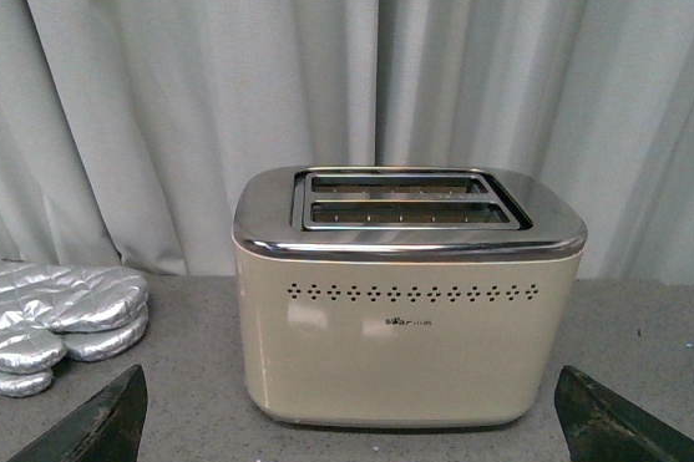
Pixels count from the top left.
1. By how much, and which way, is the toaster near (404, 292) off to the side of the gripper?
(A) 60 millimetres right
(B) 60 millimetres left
(A)
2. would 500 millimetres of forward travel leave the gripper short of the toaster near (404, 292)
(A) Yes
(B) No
(B)
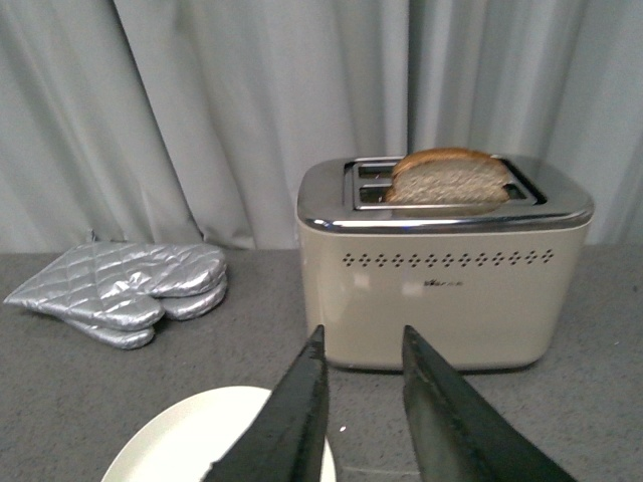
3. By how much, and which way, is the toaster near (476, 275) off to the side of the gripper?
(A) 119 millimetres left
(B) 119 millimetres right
(B)
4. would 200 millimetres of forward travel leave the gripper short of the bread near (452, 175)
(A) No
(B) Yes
(B)
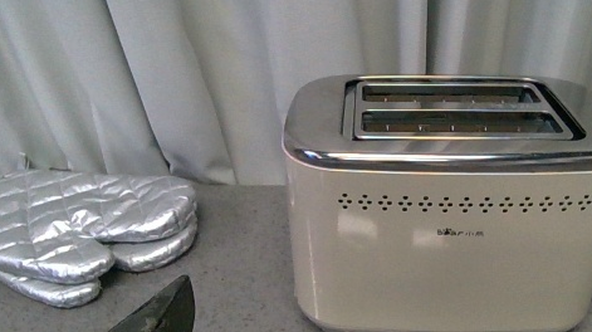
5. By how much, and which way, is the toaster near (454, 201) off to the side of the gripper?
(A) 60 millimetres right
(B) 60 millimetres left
(A)
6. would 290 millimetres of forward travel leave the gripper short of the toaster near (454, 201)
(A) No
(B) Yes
(A)
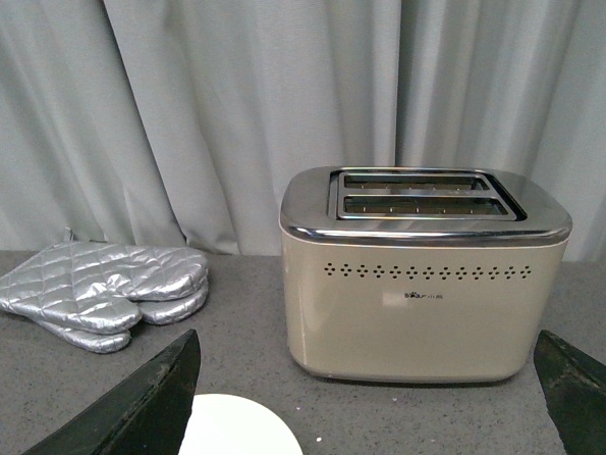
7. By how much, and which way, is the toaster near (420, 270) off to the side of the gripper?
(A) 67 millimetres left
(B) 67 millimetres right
(B)
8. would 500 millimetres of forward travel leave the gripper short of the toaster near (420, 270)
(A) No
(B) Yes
(A)
